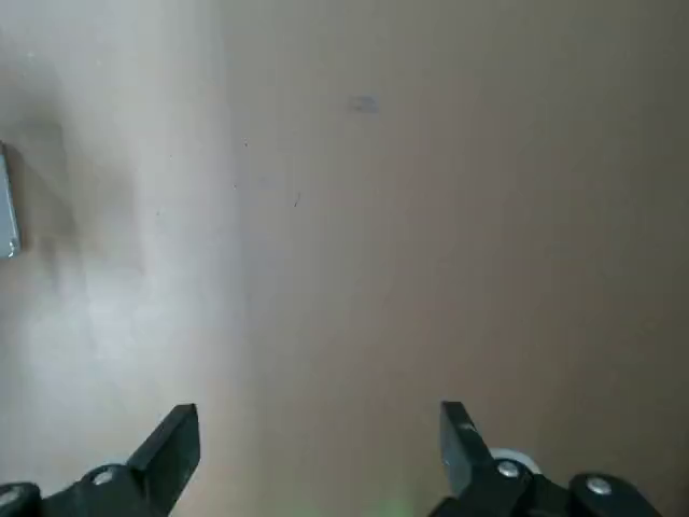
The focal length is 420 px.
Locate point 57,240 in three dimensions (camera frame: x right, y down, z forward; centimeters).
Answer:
(-40.7, -2.8, 58.3)

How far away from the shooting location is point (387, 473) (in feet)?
2.10

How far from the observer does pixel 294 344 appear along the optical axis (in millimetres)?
603

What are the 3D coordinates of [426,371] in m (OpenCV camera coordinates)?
(0.118, 0.161, 0.607)

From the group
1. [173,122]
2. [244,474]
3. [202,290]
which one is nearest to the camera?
[173,122]

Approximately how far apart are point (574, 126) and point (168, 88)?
533 mm

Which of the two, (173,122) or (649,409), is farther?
(649,409)

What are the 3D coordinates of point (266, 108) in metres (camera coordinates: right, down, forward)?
(-0.104, -0.199, 0.544)

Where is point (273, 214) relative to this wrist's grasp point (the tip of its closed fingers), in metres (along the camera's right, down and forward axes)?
(-0.090, -0.117, 0.413)

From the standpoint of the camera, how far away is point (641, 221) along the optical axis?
0.56 m

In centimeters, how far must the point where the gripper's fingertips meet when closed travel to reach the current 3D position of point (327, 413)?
49.9

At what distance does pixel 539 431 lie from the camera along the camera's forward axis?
0.62 m

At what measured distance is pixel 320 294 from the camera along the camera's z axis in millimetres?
588

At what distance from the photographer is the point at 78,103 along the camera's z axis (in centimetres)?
54.9

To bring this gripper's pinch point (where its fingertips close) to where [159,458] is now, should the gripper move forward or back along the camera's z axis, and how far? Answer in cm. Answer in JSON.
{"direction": "back", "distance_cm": 4.5}

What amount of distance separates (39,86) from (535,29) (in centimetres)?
64.6

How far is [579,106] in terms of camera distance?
53.5 centimetres

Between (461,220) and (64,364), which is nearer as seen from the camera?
(461,220)

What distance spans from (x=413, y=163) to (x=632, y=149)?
0.942 ft

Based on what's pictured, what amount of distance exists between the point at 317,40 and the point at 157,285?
397mm

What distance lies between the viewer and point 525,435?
0.62m

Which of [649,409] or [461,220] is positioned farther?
[649,409]

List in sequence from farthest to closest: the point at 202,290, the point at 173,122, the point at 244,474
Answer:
the point at 244,474 → the point at 202,290 → the point at 173,122

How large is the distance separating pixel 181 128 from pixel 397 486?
0.61 meters

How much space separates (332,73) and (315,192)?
0.501 feet

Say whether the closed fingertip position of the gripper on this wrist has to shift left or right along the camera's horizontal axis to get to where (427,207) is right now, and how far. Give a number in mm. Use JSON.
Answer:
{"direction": "right", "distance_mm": 119}

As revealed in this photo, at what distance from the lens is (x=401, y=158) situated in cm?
55.2
